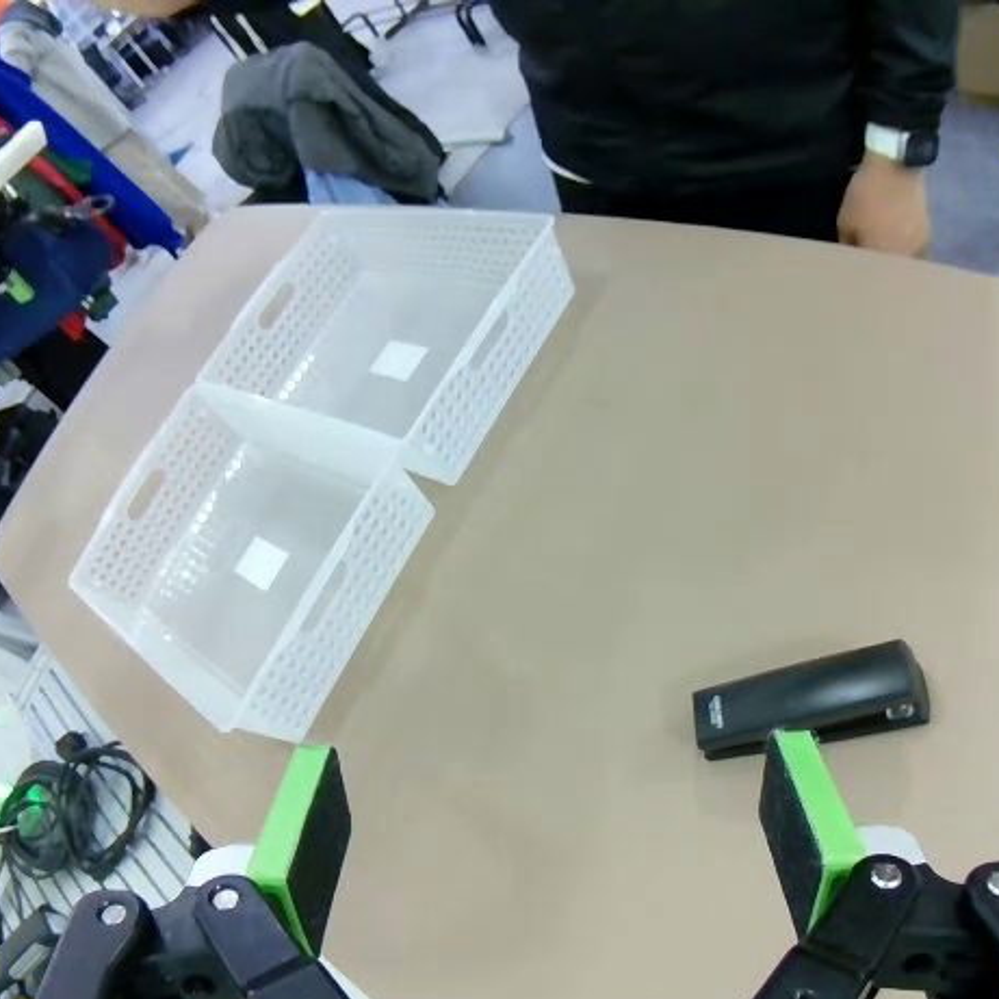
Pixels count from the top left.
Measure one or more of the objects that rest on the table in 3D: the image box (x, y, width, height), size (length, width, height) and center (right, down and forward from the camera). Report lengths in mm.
1. black stapler: [693, 639, 237, 119]; [115, 36, 52]; [152, 102, 354] mm

